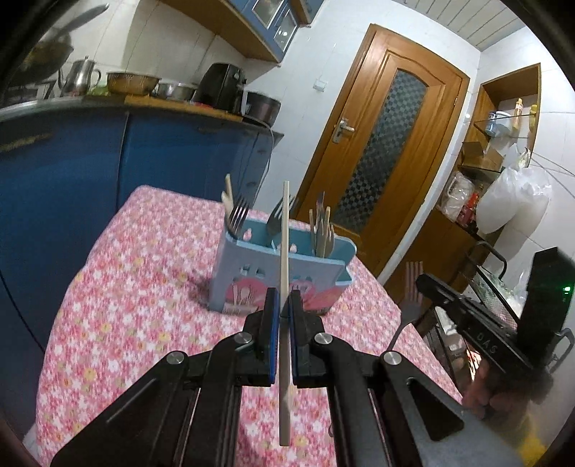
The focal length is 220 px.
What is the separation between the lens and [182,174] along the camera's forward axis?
68.8cm

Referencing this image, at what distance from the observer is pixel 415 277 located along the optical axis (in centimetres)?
19.0

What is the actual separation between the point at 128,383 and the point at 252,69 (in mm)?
1849

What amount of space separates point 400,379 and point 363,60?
5.652ft

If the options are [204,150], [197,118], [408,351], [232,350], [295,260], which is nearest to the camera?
[232,350]

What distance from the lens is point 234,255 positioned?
0.22 meters

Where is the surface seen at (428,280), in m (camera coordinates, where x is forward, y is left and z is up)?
(0.175, -0.134, -0.038)

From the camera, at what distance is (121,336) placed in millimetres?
166

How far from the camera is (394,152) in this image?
1.32 m

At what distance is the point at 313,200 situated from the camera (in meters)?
1.56

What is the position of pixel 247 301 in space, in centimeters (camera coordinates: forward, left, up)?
(26.1, 4.7, -7.6)

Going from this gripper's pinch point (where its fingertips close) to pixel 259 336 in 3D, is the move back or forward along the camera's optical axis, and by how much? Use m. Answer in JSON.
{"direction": "back", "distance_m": 0.049}

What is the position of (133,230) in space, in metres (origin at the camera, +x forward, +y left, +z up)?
(0.304, 0.255, 0.016)

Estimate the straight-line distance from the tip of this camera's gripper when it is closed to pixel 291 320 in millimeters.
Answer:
33

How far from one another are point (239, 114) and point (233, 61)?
663 millimetres

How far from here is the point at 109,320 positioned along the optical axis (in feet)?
0.56

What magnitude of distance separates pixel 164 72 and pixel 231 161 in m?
0.65

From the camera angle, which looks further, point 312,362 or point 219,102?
point 219,102

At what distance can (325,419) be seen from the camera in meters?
0.17

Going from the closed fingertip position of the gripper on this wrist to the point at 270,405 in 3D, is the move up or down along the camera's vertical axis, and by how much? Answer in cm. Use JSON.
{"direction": "down", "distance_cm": 12.9}

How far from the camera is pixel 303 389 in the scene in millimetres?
208

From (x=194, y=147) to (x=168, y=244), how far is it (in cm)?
50.1

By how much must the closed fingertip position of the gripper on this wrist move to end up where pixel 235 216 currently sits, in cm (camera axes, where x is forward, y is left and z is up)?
(8.6, 5.1, 5.8)

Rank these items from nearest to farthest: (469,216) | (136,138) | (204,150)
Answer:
(136,138), (204,150), (469,216)

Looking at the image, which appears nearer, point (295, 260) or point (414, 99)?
point (295, 260)

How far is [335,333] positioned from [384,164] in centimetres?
139.8

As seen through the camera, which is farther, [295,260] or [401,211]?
[401,211]
